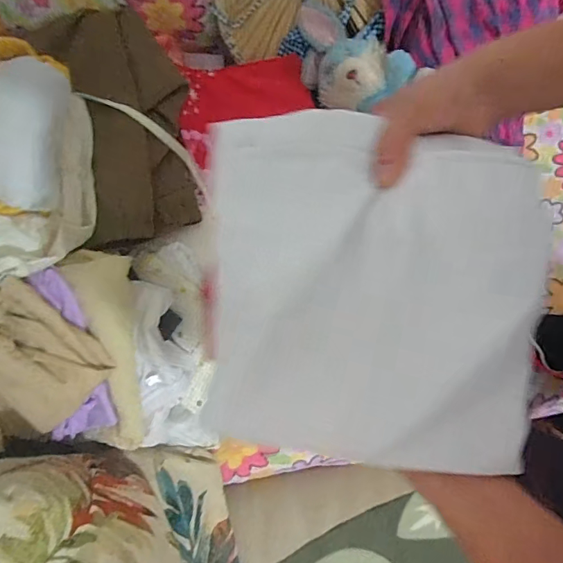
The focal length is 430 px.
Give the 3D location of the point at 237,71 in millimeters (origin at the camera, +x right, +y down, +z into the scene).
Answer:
(-75, -364, 748)

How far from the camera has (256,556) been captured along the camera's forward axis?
0.671 metres

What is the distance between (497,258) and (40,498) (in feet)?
1.533

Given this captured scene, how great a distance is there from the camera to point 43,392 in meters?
0.488

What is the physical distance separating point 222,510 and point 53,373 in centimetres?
34.5

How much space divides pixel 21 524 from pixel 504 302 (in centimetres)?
47.1

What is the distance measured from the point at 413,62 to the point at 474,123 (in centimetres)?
45.3

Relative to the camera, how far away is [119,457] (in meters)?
0.608

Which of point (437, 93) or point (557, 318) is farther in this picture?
point (557, 318)

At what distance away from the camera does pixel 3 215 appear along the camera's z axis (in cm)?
51.7

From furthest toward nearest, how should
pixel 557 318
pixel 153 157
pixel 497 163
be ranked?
1. pixel 557 318
2. pixel 153 157
3. pixel 497 163

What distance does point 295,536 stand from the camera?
687 millimetres

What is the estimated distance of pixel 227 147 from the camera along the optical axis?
11.67 inches

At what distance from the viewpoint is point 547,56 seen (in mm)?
290

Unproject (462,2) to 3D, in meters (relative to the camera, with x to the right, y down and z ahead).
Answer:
(0.274, -0.420, 0.640)

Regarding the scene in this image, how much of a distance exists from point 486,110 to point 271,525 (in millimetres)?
653

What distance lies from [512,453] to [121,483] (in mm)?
463

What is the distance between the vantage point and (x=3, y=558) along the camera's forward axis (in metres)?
0.410

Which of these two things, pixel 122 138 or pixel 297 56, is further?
pixel 297 56

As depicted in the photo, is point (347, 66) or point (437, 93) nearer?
point (437, 93)

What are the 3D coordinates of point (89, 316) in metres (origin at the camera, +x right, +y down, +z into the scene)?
(-0.236, 0.043, 0.544)

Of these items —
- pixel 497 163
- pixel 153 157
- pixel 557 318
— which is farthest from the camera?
pixel 557 318

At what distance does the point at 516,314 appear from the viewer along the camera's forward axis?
282 mm
